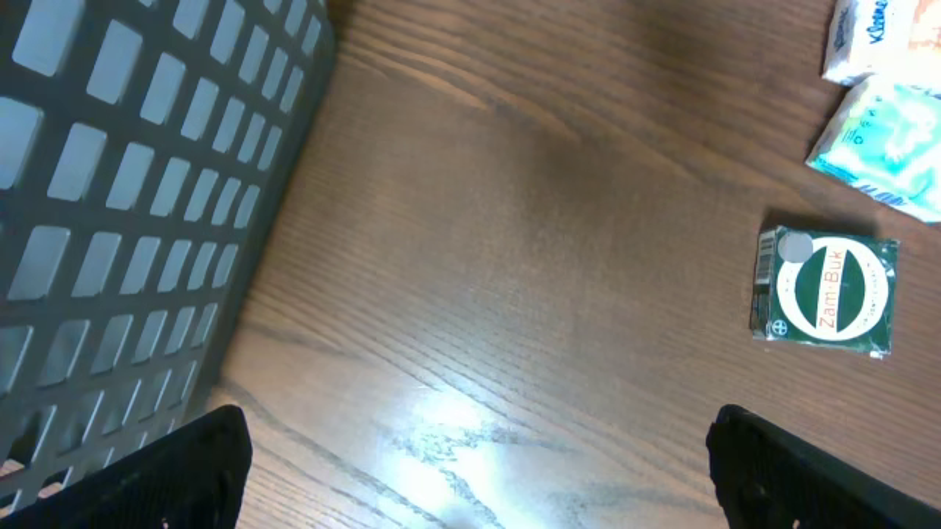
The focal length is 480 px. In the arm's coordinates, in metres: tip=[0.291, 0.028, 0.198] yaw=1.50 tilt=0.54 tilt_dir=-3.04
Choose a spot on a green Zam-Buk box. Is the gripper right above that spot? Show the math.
Green Zam-Buk box: pixel (825, 272)
Where the gripper would land: (506, 344)
Offset right in the picture ≈ 0.174 m
Offset up in the picture ≈ 0.044 m
Picture right, in the arm's axes = (cos(yaw), sin(yaw)) = (cos(1.50), sin(1.50)) = (0.071, 0.997)
Picture up, in the arm's axes = (-sin(yaw), cos(yaw)) = (-0.997, 0.071)
Move = offset right × picture right + offset up × picture up = 0.174 × (0.071, 0.997) + 0.044 × (-0.997, 0.071) = (-0.032, 0.177) m
New position = tip + move = (0.291, 0.028) + (-0.032, 0.177) = (0.259, 0.205) m
Length of the move = √((-0.032)² + 0.177²) = 0.180 m
Lined up (within 0.02 m)? 0.180 ≥ 0.02, so no
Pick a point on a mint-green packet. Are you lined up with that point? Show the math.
Mint-green packet: pixel (877, 152)
Where the gripper would land: (506, 344)
Offset right in the picture ≈ 0.199 m
Offset up in the picture ≈ 0.108 m
Picture right, in the arm's axes = (cos(yaw), sin(yaw)) = (cos(1.50), sin(1.50)) = (0.071, 0.997)
Picture up, in the arm's axes = (-sin(yaw), cos(yaw)) = (-0.997, 0.071)
Move = offset right × picture right + offset up × picture up = 0.199 × (0.071, 0.997) + 0.108 × (-0.997, 0.071) = (-0.094, 0.206) m
New position = tip + move = (0.291, 0.028) + (-0.094, 0.206) = (0.197, 0.234) m
Length of the move = √((-0.094)² + 0.206²) = 0.226 m
Lined up (within 0.02 m)? 0.226 ≥ 0.02, so no
